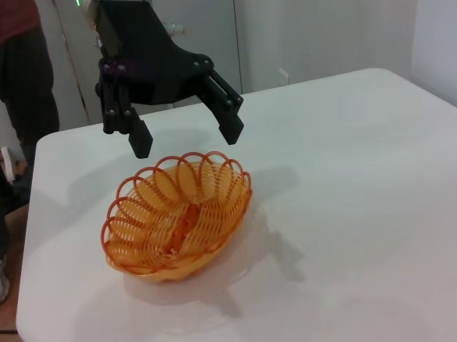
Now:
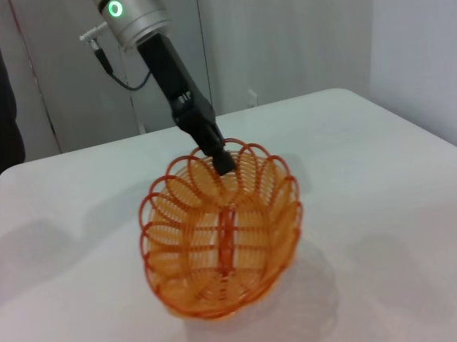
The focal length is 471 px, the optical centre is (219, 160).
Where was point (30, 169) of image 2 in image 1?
[65, 137]
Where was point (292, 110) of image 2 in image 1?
[327, 88]
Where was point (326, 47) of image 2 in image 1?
[364, 25]
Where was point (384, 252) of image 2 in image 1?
[419, 231]
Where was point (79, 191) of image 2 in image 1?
[114, 159]
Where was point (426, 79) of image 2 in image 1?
out of view
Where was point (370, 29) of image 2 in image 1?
[413, 7]
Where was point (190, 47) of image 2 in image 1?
[222, 24]
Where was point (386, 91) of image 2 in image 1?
[426, 71]
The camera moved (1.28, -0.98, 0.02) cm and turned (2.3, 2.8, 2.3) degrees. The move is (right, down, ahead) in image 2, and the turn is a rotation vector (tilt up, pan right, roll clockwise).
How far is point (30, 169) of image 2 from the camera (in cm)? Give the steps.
In image 1: (65, 137)
Lens distortion: small
Corrected for the turn = (65, 137) rotated by (-2.3, -2.8, -2.3) degrees = (39, 162)
Parallax in x = 39 - 30 = 9 px, too small to triangulate
Depth by eye ≈ 70.7 cm
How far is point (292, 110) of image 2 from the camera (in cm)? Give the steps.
In image 1: (327, 88)
Lens distortion: small
Corrected for the turn = (327, 88) rotated by (-2.3, -2.8, -2.3) degrees = (300, 104)
Parallax in x = 300 - 292 = 8 px, too small to triangulate
Depth by eye ≈ 81.1 cm
